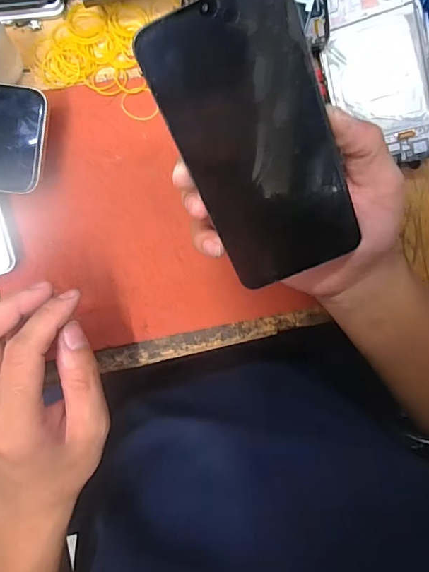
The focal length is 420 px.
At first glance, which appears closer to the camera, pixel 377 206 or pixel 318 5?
pixel 377 206

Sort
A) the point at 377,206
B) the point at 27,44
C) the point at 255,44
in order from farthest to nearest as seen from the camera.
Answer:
the point at 27,44 > the point at 377,206 > the point at 255,44

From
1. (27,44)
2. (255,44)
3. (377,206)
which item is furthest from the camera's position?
(27,44)

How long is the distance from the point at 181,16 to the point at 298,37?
0.055 metres

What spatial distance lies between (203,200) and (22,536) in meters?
0.237

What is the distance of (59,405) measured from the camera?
0.261 m

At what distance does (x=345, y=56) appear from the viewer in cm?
31.7

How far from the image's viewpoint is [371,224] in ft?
0.820

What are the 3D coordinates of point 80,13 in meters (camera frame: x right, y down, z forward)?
(-0.103, -0.209, 0.294)

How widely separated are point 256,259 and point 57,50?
221mm

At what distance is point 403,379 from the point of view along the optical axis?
347 mm

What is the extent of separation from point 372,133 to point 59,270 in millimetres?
235

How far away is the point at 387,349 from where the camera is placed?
0.329 m

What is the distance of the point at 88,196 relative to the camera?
0.315 metres

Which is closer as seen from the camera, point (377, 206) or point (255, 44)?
point (255, 44)

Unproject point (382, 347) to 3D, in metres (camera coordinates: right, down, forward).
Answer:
(0.121, 0.042, 0.328)

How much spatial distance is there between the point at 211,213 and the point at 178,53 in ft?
0.277

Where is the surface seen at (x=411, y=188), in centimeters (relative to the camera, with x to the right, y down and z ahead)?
(16.8, -8.5, 37.2)

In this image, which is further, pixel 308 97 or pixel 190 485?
pixel 190 485

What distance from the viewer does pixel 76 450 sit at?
0.846 ft

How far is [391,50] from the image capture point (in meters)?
0.308

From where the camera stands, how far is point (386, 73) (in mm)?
315

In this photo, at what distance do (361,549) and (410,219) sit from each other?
0.247 metres
